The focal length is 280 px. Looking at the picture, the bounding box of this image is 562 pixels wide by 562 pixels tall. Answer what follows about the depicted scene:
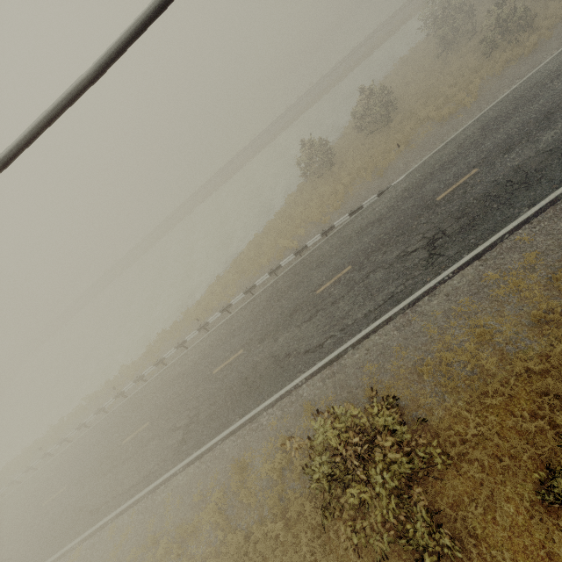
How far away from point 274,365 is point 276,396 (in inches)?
58.4

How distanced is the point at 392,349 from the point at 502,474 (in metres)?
4.50

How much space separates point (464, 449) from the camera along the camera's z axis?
775 cm

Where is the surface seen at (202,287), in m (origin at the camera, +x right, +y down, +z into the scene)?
(-6.97, 0.58, 24.94)

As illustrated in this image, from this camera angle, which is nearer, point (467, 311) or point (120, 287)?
point (467, 311)

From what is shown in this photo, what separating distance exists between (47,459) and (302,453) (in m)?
23.4

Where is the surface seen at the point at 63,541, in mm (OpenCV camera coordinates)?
(-11596, 13891, 14992)

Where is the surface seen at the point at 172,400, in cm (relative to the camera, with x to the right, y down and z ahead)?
(-638, 705, 1653)

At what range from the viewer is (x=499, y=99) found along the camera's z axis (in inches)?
614

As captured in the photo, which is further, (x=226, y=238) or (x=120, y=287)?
(x=120, y=287)

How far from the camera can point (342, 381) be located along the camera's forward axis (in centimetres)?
1124

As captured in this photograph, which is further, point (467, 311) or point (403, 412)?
point (467, 311)

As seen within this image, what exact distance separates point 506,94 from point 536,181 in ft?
26.2

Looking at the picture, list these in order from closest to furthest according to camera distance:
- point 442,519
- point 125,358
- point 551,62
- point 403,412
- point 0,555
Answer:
1. point 442,519
2. point 403,412
3. point 551,62
4. point 0,555
5. point 125,358

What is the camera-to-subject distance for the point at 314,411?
11172 mm

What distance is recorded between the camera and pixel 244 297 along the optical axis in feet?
63.0

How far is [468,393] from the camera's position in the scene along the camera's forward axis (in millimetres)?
8641

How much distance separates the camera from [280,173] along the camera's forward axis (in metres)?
30.7

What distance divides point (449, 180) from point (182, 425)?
18.6 m

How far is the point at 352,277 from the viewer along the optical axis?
13.9m

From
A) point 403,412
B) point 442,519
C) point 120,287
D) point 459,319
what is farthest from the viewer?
point 120,287
